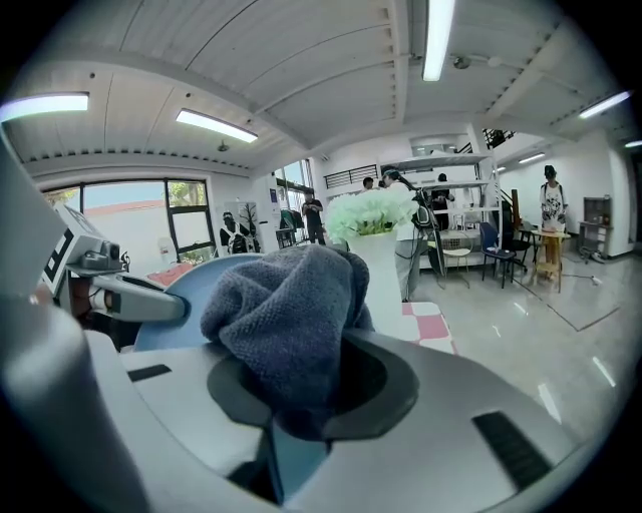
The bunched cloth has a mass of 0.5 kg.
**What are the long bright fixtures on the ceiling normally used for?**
They are used to light up the room.

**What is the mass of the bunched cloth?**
The bunched cloth has a mass of 0.5 kg.

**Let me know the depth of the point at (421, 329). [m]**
approx. 0.284 m

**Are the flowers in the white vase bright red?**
No, they are a pale whitish green.

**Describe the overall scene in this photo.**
A gripper in the foreground is at a bunched grey-blue cloth, with a white vase of pale flowers and a blue round object just beyond it. Behind them is a bright, white-walled room with a shiny floor, ceiling lights, windows, shelves and chairs. Several people are standing in the background.

